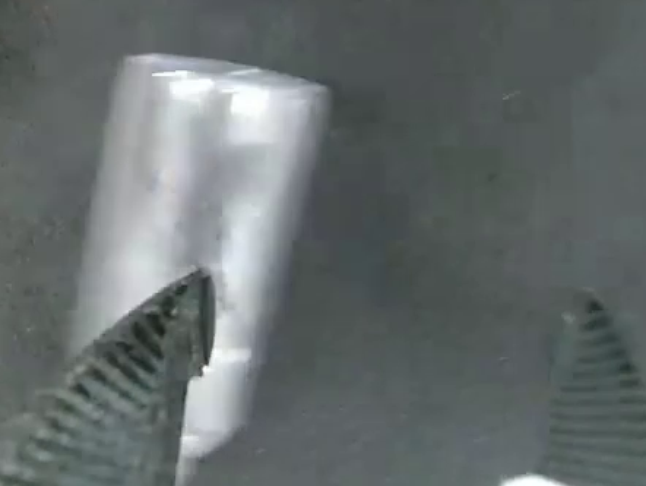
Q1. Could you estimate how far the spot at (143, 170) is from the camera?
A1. 16.3 centimetres

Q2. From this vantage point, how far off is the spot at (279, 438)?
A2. 19.7 centimetres

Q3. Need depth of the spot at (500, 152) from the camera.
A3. 17.8 centimetres

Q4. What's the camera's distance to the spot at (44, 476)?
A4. 8.3 centimetres

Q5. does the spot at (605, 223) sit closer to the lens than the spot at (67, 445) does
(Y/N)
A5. N

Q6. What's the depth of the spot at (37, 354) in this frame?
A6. 17.7 centimetres

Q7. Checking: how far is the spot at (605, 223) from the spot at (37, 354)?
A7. 15.9 centimetres

